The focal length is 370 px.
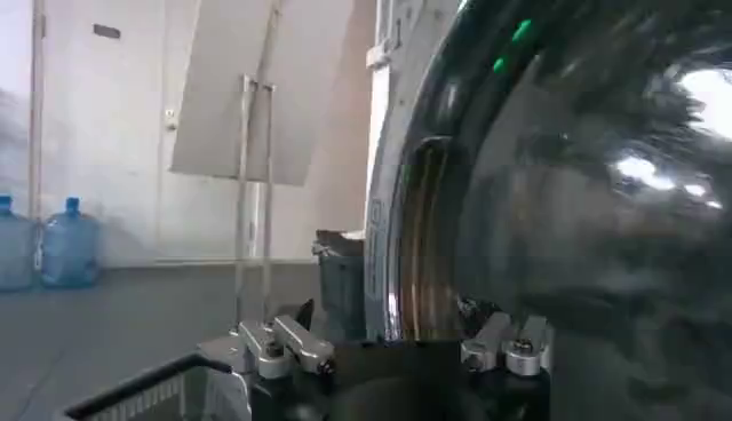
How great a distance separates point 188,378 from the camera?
812 millimetres

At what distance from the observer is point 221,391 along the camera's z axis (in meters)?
0.801

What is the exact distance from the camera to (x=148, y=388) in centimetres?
73.3

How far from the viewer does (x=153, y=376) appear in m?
0.747
